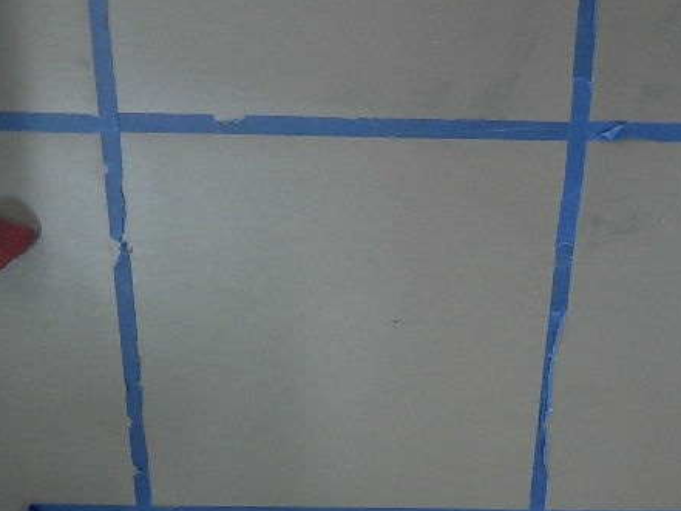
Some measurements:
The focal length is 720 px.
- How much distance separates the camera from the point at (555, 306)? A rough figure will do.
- roughly 0.40 metres
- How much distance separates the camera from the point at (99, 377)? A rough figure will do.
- roughly 0.42 metres
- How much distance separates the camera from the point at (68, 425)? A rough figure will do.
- roughly 0.43 metres
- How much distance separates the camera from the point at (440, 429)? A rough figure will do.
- roughly 0.42 metres
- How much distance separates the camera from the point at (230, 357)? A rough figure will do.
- roughly 0.42 metres
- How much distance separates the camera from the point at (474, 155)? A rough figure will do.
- roughly 0.38 metres
